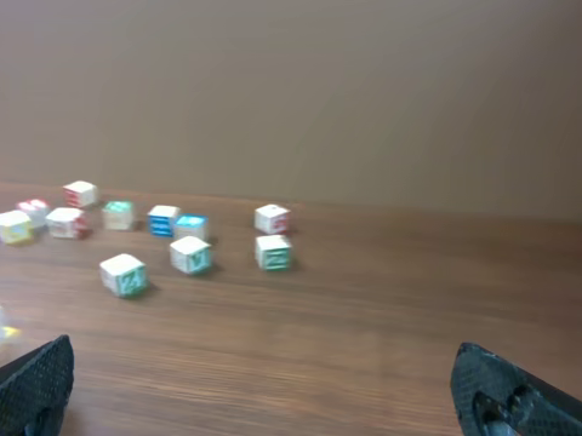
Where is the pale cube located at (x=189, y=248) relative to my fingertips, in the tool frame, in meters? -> The hand-frame displacement from the fingertips to the pale cube located at (x=189, y=248) is 0.084 m left, 0.145 m down and 0.316 m forward.
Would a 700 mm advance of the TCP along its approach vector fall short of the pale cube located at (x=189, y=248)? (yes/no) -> No.
